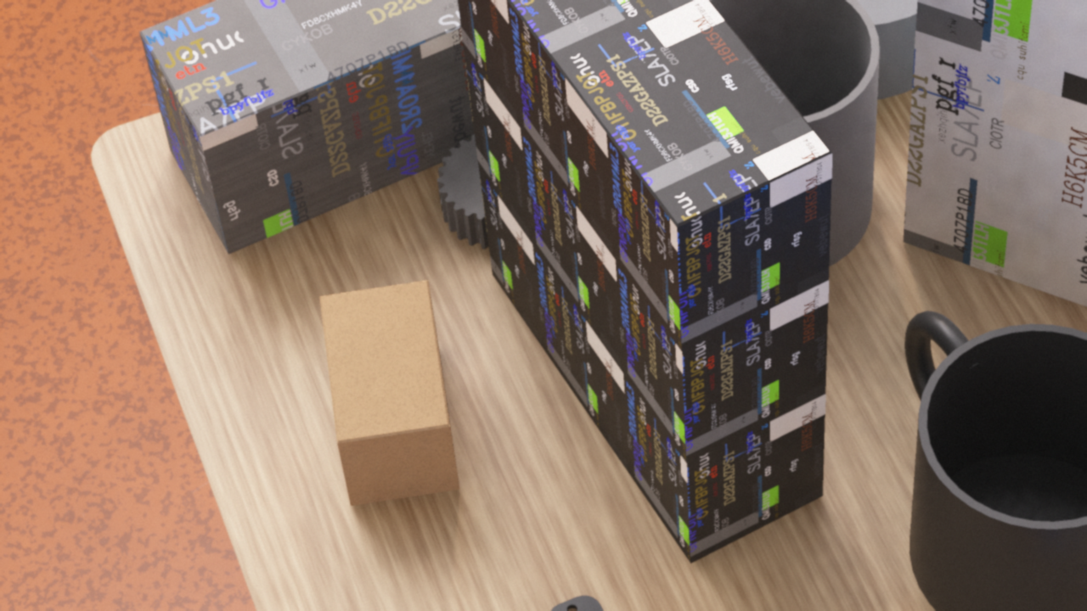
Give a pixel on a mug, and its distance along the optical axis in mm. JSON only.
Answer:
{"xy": [1004, 461], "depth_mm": 1133}

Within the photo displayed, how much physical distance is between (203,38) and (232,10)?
0.059ft

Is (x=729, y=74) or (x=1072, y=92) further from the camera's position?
(x=1072, y=92)

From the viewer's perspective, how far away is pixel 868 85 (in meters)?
1.127

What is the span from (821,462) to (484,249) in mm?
182

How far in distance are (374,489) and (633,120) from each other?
8.94 inches

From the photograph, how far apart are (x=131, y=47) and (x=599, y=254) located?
48.70 inches

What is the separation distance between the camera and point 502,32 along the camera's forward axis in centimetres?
103.5

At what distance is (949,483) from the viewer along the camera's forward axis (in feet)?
3.389

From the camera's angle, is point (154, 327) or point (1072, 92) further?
point (154, 327)

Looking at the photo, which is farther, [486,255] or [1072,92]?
[486,255]

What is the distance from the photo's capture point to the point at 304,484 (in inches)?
45.33

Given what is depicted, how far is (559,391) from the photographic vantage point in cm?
116.9

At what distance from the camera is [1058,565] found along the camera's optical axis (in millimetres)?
1039

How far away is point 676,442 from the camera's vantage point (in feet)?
3.486

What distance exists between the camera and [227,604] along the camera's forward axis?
1.934 meters

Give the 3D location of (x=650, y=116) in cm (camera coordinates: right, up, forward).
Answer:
(3.5, 6.2, 97.7)

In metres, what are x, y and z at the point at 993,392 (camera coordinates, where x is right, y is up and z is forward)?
(0.166, -0.032, 1.097)
